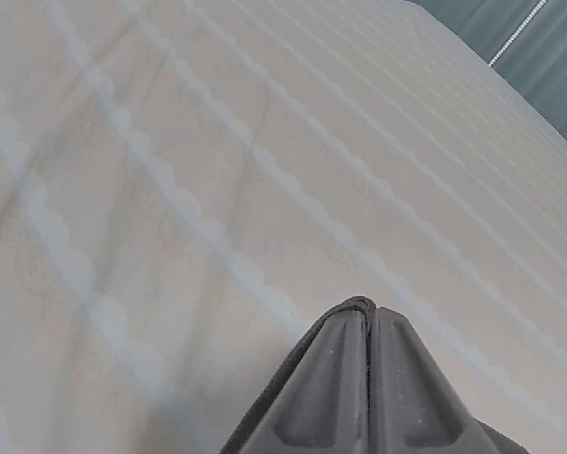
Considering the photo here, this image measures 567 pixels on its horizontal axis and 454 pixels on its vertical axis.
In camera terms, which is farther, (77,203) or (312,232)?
(312,232)

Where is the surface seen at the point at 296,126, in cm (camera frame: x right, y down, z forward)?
(1.0, -9.0, 30.0)

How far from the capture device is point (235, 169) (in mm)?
249

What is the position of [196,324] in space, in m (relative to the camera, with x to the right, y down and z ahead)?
(-0.046, 0.052, 0.185)

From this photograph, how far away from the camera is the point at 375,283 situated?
0.241 meters

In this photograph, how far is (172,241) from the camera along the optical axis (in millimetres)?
203

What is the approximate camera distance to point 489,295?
27.7cm

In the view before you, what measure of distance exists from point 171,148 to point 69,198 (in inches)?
3.01

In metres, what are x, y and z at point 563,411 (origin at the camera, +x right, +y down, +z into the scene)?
(0.232, 0.185, 0.227)

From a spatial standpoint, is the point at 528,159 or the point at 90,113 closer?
the point at 90,113

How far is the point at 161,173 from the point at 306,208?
0.341ft

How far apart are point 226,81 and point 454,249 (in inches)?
10.45

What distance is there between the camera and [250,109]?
28.8cm

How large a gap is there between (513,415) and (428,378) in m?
0.233

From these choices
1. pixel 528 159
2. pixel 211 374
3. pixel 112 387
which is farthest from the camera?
pixel 528 159

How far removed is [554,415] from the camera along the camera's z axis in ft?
0.733

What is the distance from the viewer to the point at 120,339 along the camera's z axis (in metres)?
0.166

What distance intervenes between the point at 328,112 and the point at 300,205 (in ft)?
0.430

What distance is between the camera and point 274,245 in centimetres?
22.8

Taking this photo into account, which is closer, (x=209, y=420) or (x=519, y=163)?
(x=209, y=420)

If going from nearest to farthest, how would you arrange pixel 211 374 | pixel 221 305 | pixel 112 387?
pixel 112 387
pixel 211 374
pixel 221 305

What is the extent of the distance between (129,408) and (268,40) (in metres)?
0.372

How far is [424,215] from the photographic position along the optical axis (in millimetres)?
302
